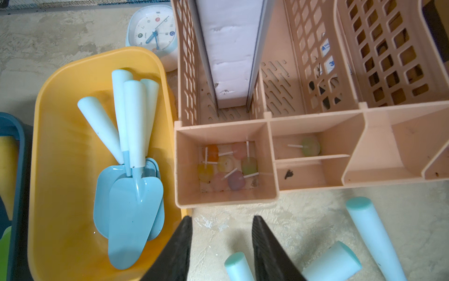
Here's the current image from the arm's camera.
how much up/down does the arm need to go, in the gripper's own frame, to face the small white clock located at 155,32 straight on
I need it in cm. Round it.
12 centimeters up

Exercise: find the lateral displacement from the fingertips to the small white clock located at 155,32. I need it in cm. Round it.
11 centimeters to the left

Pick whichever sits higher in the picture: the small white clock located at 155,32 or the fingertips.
the small white clock located at 155,32

